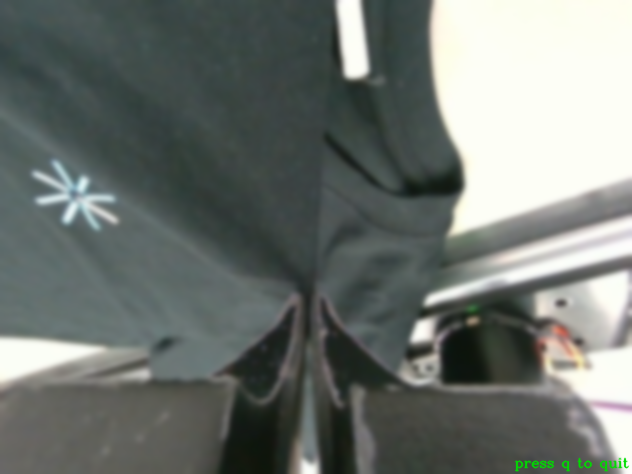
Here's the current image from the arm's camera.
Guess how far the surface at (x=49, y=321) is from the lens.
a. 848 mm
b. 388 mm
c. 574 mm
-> b. 388 mm
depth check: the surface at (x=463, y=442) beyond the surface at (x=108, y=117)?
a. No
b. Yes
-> a. No
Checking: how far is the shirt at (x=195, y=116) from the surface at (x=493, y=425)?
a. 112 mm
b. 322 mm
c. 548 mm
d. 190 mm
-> d. 190 mm
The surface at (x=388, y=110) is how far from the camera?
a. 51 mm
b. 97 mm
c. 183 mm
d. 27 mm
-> c. 183 mm
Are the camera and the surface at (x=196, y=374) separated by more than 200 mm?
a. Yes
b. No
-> a. Yes
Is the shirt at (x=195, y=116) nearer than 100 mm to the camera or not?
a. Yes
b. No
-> b. No
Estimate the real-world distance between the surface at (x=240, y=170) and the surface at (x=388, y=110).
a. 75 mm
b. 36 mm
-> a. 75 mm
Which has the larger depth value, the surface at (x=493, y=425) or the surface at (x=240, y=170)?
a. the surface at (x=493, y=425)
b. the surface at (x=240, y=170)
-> b. the surface at (x=240, y=170)
